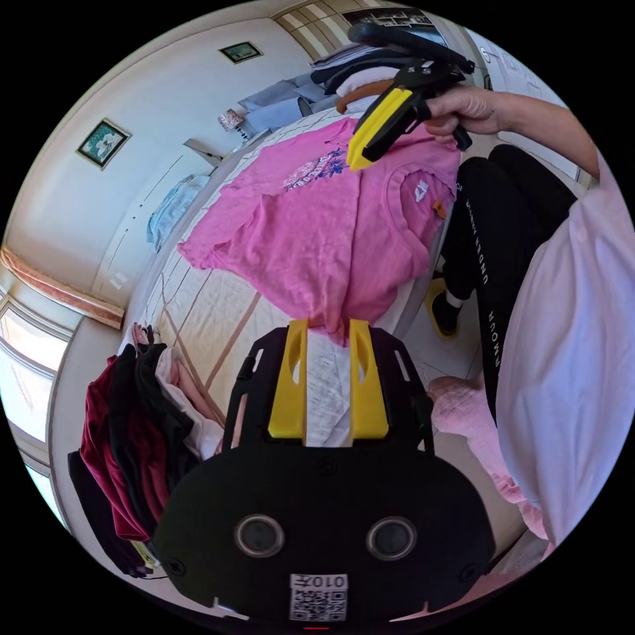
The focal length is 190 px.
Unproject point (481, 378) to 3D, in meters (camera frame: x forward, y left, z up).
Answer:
(0.279, -0.325, -0.110)

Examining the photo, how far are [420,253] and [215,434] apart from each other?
1.126ft

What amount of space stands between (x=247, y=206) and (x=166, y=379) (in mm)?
413

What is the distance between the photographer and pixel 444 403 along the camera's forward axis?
12.85 inches

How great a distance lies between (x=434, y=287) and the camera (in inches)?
25.06

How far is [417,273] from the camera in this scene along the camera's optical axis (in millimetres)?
207

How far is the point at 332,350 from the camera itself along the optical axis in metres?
0.203

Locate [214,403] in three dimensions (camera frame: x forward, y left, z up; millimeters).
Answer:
(228, 151, -114)

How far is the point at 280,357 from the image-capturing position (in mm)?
92

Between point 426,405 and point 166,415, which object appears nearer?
point 426,405

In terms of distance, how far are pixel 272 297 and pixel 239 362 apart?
3.82 inches

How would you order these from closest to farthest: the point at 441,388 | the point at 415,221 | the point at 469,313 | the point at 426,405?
the point at 426,405 → the point at 415,221 → the point at 441,388 → the point at 469,313

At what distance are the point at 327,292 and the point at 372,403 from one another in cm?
14.8

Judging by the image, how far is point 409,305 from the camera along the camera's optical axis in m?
0.235

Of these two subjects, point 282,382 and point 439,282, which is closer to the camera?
point 282,382

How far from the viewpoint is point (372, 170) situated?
234 millimetres

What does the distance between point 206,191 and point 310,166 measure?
1.165 m

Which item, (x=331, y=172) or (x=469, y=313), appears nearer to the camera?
(x=331, y=172)

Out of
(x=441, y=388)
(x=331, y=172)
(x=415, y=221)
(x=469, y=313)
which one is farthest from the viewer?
(x=469, y=313)

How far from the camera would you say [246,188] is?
44.8 cm

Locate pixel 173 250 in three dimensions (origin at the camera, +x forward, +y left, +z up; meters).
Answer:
(0.711, 0.729, 0.368)

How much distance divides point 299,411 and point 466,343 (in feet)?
2.547

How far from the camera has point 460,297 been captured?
479 mm
